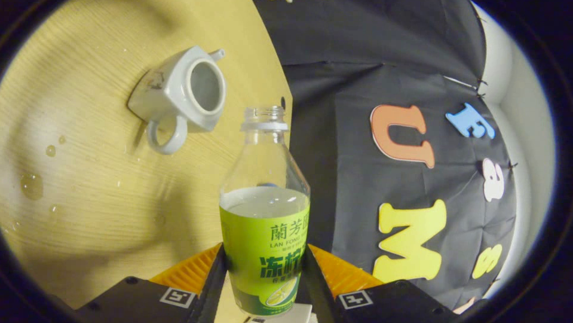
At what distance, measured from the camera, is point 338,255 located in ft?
1.779

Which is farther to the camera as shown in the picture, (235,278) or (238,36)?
(238,36)

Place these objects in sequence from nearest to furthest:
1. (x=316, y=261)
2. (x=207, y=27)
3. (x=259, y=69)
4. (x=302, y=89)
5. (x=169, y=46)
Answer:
(x=316, y=261)
(x=169, y=46)
(x=207, y=27)
(x=259, y=69)
(x=302, y=89)

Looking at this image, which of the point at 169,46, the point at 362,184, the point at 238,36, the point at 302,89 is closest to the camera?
the point at 169,46

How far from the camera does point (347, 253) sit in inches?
21.32

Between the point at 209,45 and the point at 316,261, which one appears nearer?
the point at 316,261

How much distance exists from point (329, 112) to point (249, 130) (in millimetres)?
761

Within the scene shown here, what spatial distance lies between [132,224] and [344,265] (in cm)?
19.5

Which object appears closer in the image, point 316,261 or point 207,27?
point 316,261

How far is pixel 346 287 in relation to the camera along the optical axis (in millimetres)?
74

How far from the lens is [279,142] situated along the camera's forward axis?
11.8 centimetres

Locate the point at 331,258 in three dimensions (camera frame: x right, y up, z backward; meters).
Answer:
(0.031, -0.072, -0.111)

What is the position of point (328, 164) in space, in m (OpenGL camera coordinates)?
(0.155, -0.013, -0.697)

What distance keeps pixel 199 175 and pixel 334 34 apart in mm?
982

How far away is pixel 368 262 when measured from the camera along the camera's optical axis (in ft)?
1.691

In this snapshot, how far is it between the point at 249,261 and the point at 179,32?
13.05 inches

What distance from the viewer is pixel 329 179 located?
67.0 cm

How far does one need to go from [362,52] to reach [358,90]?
28.8 centimetres

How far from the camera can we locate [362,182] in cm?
65.3

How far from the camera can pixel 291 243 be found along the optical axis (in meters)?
0.105

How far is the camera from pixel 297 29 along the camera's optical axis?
730 millimetres

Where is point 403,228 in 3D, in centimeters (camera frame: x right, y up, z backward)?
(42.2, -26.1, -55.3)

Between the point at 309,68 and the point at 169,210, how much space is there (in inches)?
40.83
